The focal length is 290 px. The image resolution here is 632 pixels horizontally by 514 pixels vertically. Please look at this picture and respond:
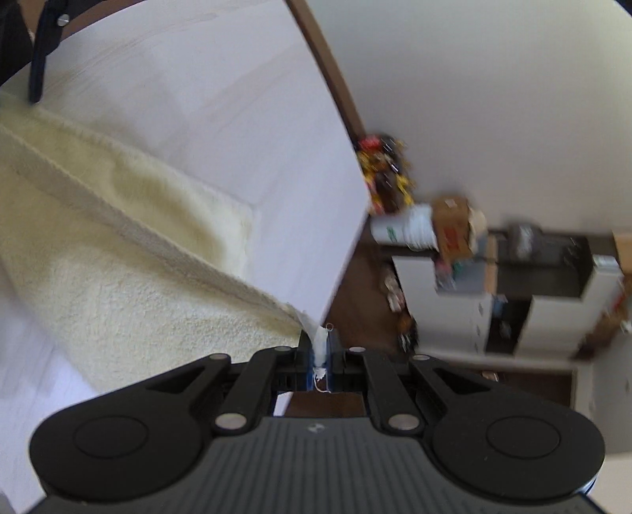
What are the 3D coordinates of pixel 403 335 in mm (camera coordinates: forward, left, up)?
(2714, -837, -646)

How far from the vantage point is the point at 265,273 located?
0.27 metres

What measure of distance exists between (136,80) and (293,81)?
0.19m

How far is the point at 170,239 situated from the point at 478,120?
1729 millimetres

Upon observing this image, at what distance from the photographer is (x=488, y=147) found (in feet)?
4.68

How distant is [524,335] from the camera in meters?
2.16

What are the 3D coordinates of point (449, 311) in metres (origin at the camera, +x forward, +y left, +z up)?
(2.352, -1.148, -0.370)

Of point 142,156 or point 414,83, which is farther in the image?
point 414,83

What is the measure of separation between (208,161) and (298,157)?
118 millimetres

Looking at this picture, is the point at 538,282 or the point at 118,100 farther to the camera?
the point at 538,282

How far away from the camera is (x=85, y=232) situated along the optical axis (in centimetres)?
13.1

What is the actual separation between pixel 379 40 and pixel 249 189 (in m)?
1.51

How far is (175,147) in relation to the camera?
0.18 metres

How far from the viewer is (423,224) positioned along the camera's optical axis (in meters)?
1.79

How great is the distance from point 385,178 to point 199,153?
155.3 cm

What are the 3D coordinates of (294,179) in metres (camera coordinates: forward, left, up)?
(0.296, 0.024, 0.093)

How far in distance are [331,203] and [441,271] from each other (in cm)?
190.3

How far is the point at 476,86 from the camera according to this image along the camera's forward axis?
1165 millimetres

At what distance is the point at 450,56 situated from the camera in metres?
1.09

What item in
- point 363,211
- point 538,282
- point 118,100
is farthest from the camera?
point 538,282

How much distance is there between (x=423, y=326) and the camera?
2746 millimetres

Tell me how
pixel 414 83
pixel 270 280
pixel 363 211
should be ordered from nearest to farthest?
1. pixel 270 280
2. pixel 363 211
3. pixel 414 83

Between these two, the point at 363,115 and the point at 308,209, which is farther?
the point at 363,115
